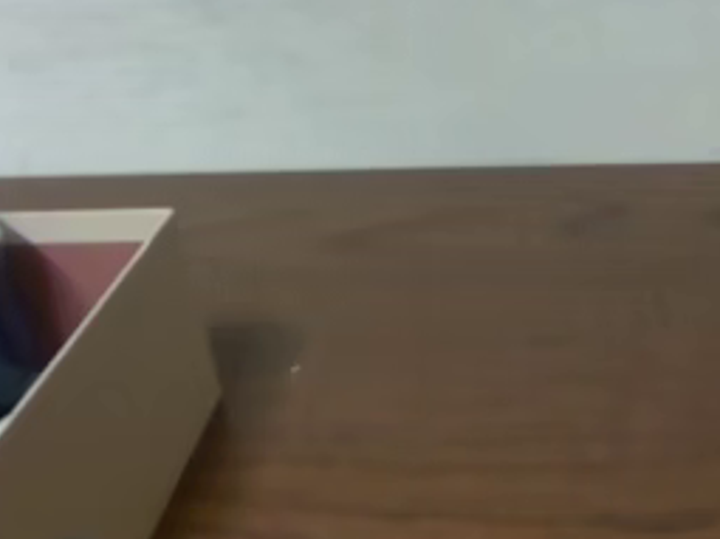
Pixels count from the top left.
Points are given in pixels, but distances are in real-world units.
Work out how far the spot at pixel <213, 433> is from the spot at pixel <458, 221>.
approx. 8.4 inches

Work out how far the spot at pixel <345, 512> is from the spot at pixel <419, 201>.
approx. 10.7 inches

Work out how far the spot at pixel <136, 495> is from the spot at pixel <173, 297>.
approx. 3.1 inches

